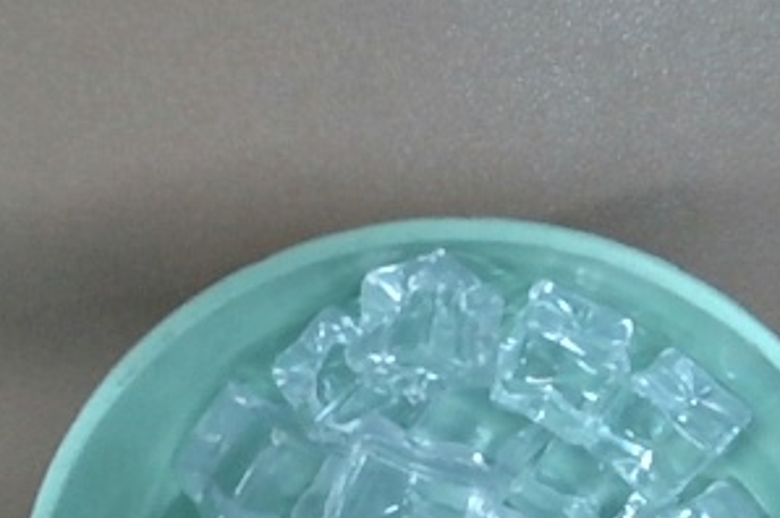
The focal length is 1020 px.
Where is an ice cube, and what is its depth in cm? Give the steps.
Location: (564, 357)
Opposite edges: (508, 335), (619, 388)
Size in pixels = √((619 - 508)² + (388 - 335)²) = 123 px
Actual size ≈ 2.0 cm
Depth = focal length · actual size / size in pixels = 1020 · 2.0 / 123 = 16.6 cm
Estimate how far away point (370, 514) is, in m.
0.173
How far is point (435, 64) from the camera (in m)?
0.185
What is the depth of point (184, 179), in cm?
19.0
